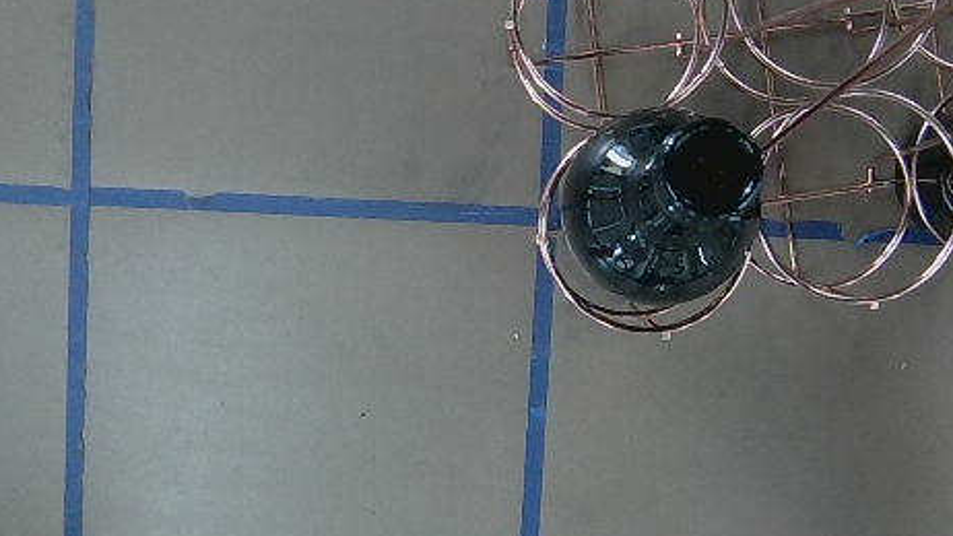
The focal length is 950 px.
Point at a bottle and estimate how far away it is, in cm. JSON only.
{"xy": [663, 186], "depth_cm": 24.5}
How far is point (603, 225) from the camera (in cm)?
32.7
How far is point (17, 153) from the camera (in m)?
0.494
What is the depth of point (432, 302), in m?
0.500
